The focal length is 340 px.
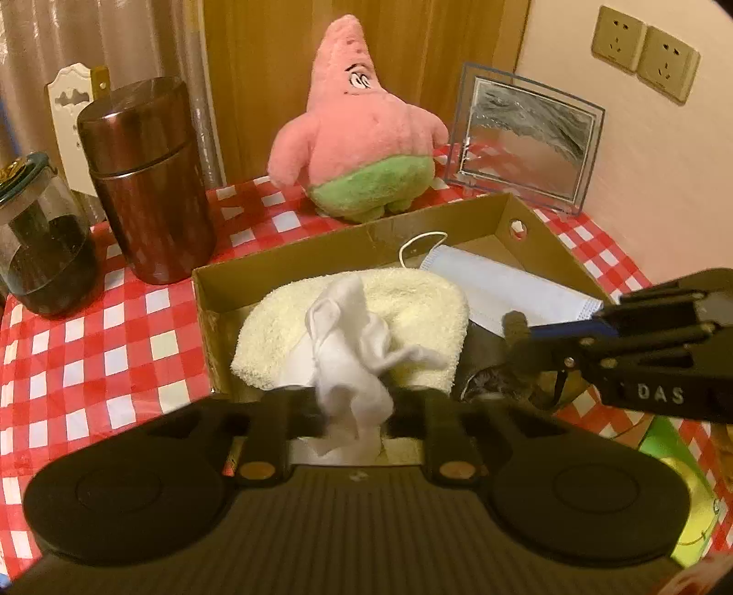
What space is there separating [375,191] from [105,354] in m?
0.32

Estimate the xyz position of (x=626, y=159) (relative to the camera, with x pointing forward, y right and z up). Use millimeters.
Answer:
(356, 392, 191)

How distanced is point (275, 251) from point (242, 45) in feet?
0.86

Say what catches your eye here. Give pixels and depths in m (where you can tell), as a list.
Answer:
- glass jar (41, 246)
- cream towel (412, 297): 0.213 m
- open cardboard box (321, 246): 0.295 m
- brown canister (147, 183): 0.245 m
- crumpled white cloth (353, 361)
- pale blue face mask (504, 289): 0.263 m

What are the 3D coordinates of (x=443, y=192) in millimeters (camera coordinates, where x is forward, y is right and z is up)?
(445, 117, 134)

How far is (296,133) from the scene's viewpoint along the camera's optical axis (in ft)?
1.04

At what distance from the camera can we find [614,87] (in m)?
0.32

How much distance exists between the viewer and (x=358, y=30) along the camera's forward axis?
1.045ft

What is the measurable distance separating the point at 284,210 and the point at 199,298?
197 mm

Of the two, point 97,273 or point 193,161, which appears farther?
point 97,273

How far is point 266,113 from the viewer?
0.39 metres

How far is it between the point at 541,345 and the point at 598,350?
3.9 cm

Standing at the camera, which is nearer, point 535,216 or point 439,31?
point 535,216

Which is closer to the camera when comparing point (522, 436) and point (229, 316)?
point (522, 436)

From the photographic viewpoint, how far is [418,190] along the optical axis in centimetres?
38.2

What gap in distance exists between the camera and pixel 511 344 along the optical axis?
178mm

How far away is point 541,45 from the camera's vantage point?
401mm

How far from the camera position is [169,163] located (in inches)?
9.88
